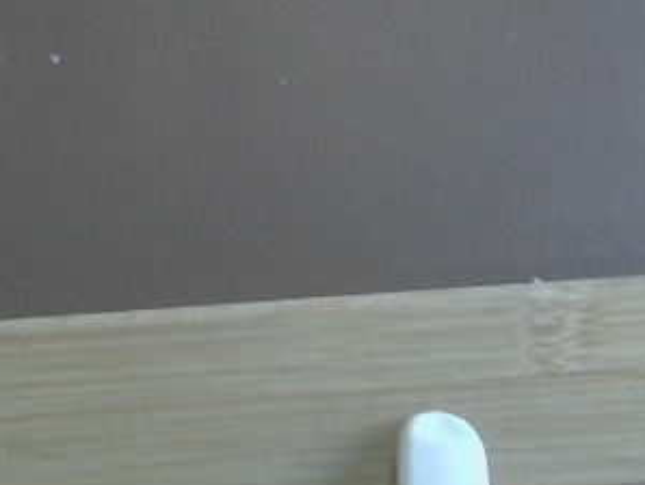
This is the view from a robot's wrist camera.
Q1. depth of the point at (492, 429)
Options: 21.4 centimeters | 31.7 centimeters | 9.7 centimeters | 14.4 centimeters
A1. 21.4 centimeters

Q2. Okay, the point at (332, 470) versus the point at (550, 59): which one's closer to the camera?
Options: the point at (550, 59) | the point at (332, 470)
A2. the point at (332, 470)

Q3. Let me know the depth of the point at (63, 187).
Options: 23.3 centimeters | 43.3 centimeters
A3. 23.3 centimeters

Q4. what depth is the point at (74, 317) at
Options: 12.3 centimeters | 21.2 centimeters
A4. 21.2 centimeters

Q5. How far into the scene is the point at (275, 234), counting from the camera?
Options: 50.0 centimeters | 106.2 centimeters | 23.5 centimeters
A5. 23.5 centimeters

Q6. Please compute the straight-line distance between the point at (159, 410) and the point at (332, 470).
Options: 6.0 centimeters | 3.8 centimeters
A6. 3.8 centimeters

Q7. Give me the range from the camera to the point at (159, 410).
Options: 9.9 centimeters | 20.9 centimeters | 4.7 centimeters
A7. 20.9 centimeters

